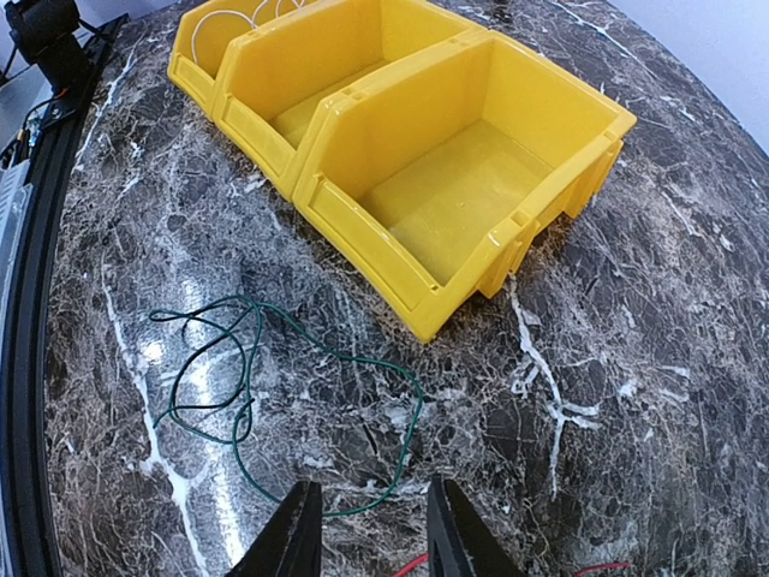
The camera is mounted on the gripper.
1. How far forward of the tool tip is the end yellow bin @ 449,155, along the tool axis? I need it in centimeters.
Still 23.7 cm.
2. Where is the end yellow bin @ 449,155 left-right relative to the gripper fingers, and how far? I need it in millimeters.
It comes to 54 mm right.
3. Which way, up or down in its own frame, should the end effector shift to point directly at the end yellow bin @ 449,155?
It's up.
